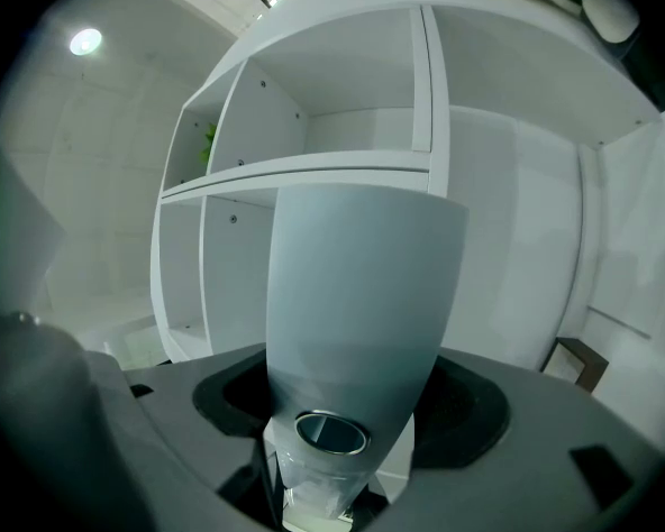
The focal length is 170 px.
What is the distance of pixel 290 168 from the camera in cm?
15.7

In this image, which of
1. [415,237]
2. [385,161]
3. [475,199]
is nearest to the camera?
[415,237]

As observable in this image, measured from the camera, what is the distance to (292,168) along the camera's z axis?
0.513ft

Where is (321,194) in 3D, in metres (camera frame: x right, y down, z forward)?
(-0.003, -0.021, 0.047)

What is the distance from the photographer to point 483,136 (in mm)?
232

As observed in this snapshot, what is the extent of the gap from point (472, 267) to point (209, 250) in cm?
49.5

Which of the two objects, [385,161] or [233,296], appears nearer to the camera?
[385,161]

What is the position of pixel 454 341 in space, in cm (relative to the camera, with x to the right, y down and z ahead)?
(27.2, 17.5, 31.2)

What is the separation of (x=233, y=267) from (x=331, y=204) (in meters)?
0.321

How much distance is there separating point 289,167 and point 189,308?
590mm

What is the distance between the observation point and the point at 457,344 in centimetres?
30.9

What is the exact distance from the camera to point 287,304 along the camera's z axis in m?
0.057

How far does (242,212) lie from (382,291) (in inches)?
12.93

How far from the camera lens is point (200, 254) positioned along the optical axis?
9.77 inches

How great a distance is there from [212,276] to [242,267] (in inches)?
2.51

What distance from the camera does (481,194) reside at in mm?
258

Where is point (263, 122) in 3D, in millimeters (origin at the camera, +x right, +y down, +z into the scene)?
(-143, -284, 268)

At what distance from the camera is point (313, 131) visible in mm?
382

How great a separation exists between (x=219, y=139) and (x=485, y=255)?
535 mm

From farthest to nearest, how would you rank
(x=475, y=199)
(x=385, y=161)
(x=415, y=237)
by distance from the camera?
(x=475, y=199)
(x=385, y=161)
(x=415, y=237)

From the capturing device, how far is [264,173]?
17.3 cm

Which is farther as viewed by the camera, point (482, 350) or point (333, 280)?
point (482, 350)

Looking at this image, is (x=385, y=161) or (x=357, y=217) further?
(x=385, y=161)
